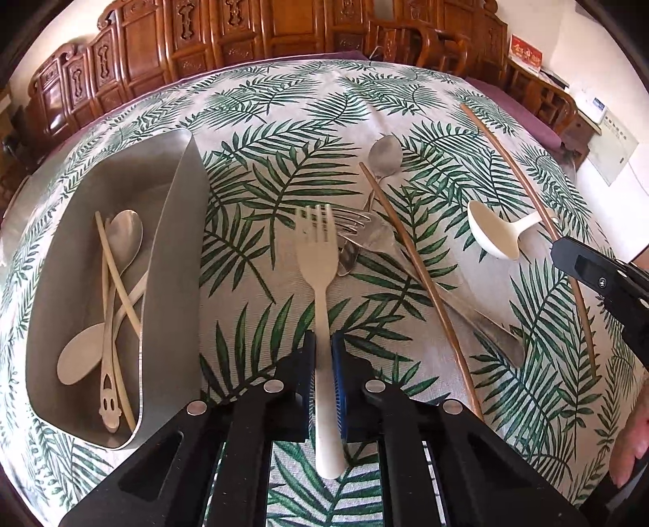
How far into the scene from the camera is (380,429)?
0.061m

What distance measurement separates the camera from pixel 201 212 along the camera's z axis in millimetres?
159

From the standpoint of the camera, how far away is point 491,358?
0.405 feet

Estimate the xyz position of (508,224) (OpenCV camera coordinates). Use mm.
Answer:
(152, -43, 162)

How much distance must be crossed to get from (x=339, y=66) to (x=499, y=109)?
0.339 m

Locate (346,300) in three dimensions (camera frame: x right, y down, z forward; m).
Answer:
(0.013, 0.014, 0.141)

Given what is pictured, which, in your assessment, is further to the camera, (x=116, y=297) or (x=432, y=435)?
(x=116, y=297)

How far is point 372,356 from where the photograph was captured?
0.414ft

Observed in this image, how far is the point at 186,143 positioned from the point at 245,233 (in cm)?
8.9

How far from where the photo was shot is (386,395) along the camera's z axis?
7.3 centimetres

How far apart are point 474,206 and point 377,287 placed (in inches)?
3.68

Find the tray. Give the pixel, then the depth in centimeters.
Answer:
(178,260), 11.6 centimeters

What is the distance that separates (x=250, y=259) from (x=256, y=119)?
19.3cm

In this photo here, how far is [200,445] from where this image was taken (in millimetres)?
52

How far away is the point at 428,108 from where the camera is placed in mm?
272

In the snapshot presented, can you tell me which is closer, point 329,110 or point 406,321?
point 406,321

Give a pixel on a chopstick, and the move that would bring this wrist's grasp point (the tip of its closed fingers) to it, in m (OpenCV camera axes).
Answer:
(428, 283), offset (0.063, -0.030, 0.010)

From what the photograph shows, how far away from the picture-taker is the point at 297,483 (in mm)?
93
